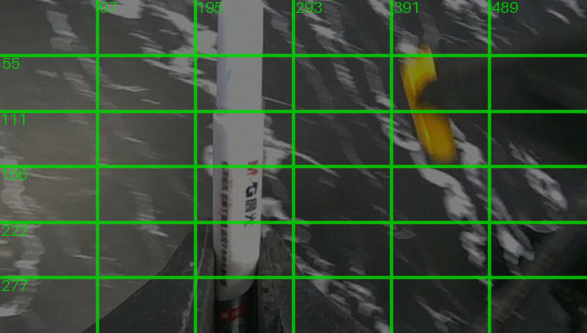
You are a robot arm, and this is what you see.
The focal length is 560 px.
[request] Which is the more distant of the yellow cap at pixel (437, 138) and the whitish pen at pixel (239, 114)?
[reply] the yellow cap
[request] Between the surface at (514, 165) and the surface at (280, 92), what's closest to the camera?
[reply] the surface at (280, 92)
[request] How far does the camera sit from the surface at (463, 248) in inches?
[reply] 16.8in
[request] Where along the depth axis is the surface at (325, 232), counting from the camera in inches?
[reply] 14.3in
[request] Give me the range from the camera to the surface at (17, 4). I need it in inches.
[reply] 11.4in
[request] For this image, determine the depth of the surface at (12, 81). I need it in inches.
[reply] 11.0in
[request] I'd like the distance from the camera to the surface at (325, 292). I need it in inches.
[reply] 13.9in
